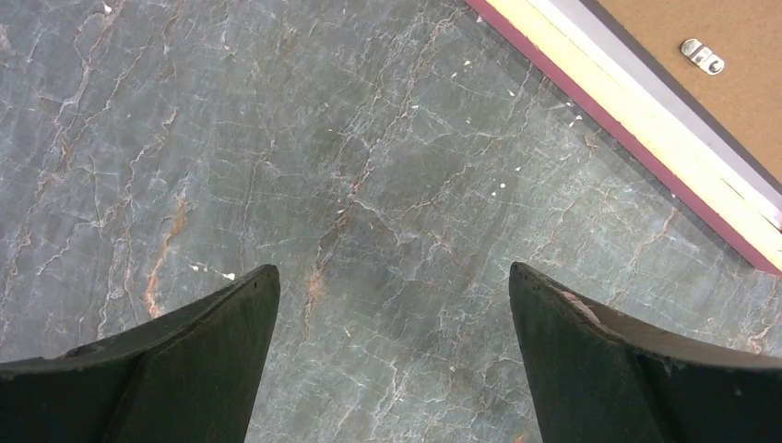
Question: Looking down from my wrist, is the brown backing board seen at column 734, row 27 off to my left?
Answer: no

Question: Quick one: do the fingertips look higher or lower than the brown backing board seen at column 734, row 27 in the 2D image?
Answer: The fingertips are lower in the 2D image.

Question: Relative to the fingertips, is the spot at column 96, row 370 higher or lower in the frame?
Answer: In the frame, the spot at column 96, row 370 appears lower than the fingertips.

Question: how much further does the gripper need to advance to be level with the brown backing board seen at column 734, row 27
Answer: Looks like 12.1 centimeters.

